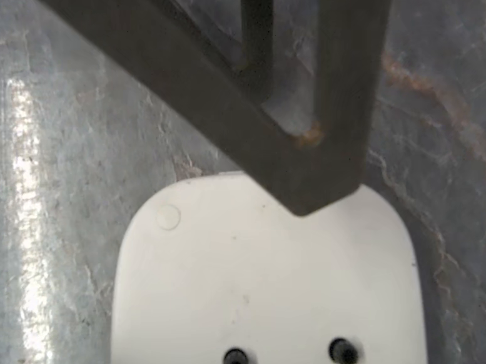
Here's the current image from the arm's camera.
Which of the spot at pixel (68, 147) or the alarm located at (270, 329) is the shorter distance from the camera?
The alarm located at (270, 329)
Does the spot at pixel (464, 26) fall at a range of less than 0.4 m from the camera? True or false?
True
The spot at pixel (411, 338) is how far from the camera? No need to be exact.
12 cm
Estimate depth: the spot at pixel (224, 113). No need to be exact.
6 cm
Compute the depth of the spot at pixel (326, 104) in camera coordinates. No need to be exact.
7 cm
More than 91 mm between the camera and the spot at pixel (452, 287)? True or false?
True
